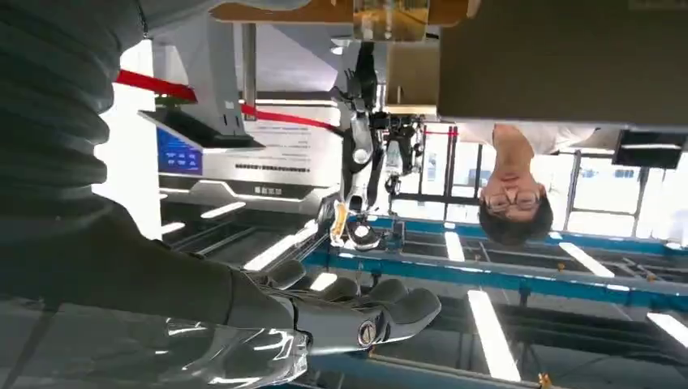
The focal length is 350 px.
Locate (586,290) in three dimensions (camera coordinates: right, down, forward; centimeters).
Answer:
(304.3, 117.5, 437.5)

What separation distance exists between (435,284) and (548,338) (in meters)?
1.548

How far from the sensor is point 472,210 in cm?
795.8

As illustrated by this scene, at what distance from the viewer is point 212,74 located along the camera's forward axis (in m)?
1.362

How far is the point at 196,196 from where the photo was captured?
8502 mm

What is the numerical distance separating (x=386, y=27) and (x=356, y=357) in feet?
8.521

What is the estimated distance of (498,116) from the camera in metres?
0.254

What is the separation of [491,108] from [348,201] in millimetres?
1838

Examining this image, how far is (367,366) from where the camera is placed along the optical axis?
8.225 ft

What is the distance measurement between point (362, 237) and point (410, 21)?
7.323 ft

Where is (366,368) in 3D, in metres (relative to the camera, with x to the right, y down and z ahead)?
(0.159, 1.230, 2.511)

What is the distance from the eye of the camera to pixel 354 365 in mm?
2529

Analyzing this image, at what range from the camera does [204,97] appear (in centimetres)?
138.9

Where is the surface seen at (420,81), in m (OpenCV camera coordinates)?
(0.567, -0.861, 2.602)

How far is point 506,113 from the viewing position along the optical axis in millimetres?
254

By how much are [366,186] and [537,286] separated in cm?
355.7

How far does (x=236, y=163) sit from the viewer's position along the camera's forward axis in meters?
8.126
